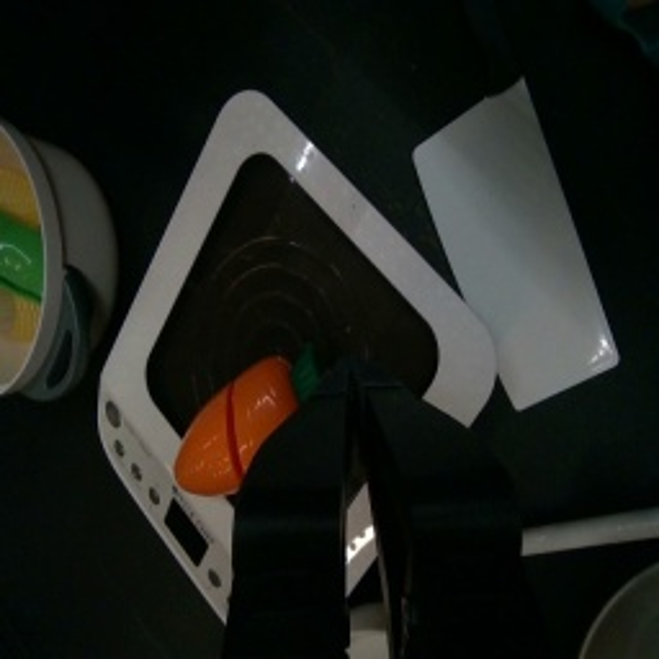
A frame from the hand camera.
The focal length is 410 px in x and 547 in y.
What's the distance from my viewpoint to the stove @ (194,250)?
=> 200 millimeters
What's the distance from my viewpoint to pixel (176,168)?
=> 239 millimeters
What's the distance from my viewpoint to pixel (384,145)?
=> 198 millimeters
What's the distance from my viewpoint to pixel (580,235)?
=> 173 millimeters
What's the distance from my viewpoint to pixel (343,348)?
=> 184 millimeters
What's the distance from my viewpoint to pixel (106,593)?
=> 274 millimeters
